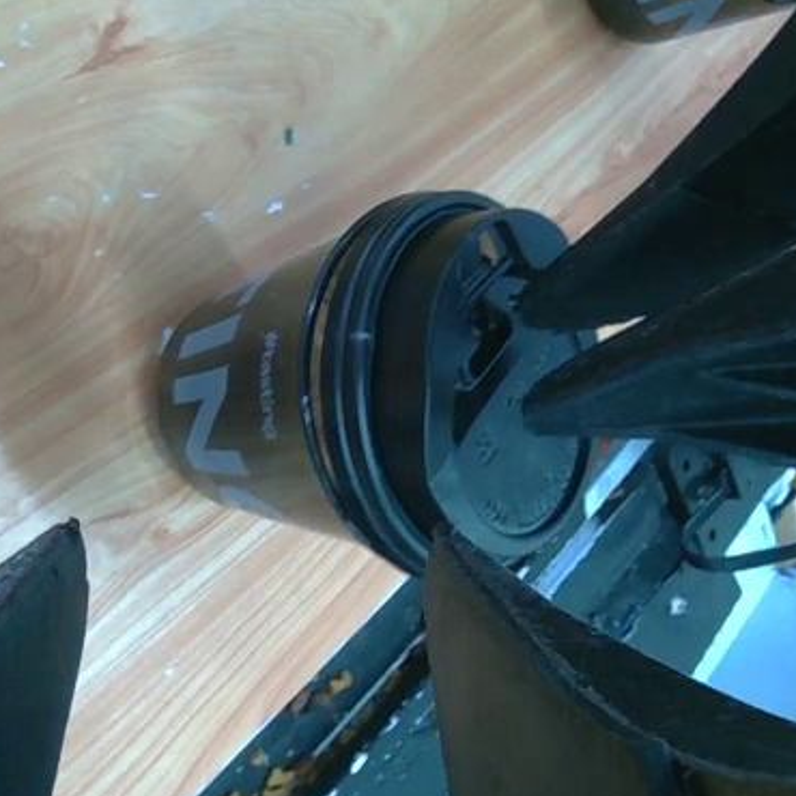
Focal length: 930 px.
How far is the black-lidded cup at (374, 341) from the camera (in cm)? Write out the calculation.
Real span ≈ 7.2 cm
Endpoints: (374, 211), (374, 547)
Apparent span = 547 - 211 = 336 px
Distance = focal length * real span / apparent span = 930 * 7.2 / 336 = 19.9 cm
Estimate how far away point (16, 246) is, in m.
0.253
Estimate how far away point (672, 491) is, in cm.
43.1
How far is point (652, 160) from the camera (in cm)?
43.3
